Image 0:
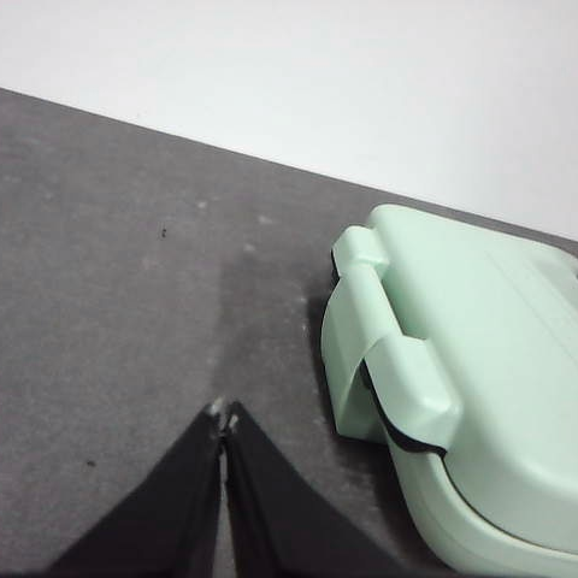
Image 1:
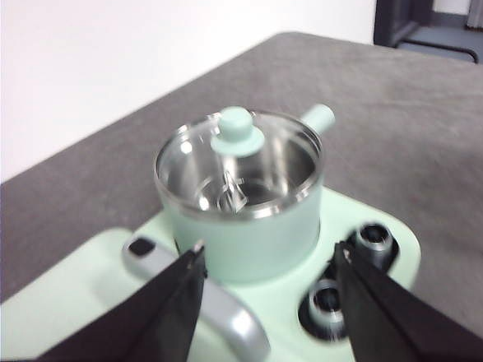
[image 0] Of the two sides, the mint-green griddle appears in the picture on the right.
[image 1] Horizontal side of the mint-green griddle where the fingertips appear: right
